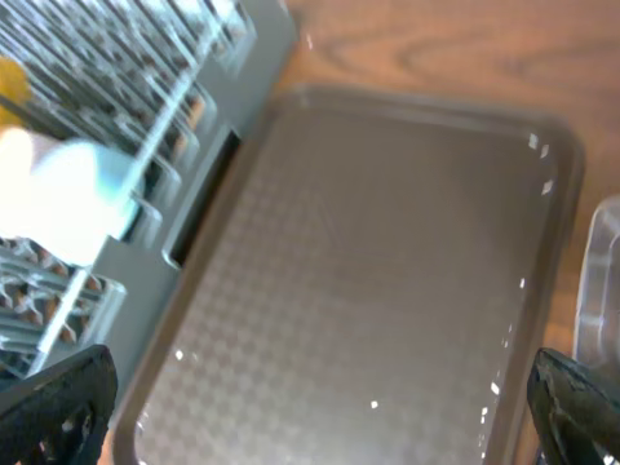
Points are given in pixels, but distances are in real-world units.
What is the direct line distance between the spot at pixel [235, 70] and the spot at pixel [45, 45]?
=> 38 cm.
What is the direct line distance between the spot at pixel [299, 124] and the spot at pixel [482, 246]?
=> 22 cm.
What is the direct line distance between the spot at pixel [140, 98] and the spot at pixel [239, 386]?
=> 37 cm.
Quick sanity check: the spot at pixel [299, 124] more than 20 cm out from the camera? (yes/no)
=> Yes.
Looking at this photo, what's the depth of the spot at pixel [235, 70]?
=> 42 cm.
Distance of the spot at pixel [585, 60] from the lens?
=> 37 cm.
